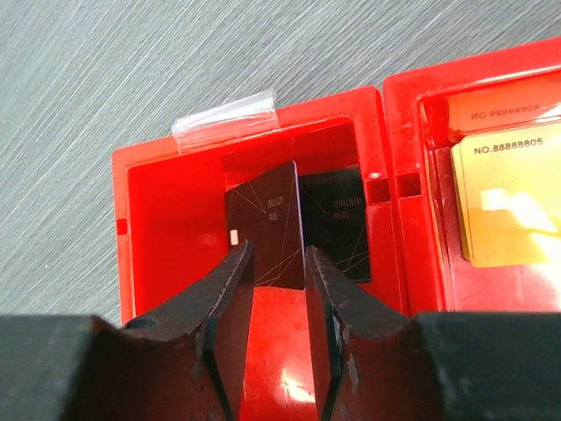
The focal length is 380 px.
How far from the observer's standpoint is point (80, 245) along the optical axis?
0.298 m

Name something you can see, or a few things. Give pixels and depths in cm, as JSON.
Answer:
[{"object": "red bin", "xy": [164, 219], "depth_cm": 18.1}, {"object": "black card", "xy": [266, 219], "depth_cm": 19.2}]

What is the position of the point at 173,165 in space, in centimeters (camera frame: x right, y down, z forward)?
(-4.7, -2.0, 16.5)

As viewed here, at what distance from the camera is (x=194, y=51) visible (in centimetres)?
25.3

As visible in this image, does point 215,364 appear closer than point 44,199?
Yes

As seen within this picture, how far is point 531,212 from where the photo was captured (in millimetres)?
150

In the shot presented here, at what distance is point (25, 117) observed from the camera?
0.332 metres

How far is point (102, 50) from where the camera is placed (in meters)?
0.292

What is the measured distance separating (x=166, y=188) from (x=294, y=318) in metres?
0.099

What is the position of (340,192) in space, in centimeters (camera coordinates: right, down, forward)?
(3.1, -0.9, 19.3)

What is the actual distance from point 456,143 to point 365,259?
68 mm

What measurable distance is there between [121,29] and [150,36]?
3.1 centimetres

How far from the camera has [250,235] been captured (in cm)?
20.3

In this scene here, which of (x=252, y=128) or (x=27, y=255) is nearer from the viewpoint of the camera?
(x=252, y=128)

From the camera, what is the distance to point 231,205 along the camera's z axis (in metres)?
0.216

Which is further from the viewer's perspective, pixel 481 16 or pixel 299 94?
pixel 299 94

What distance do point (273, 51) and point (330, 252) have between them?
0.125 metres

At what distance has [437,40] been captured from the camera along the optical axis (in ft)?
0.613
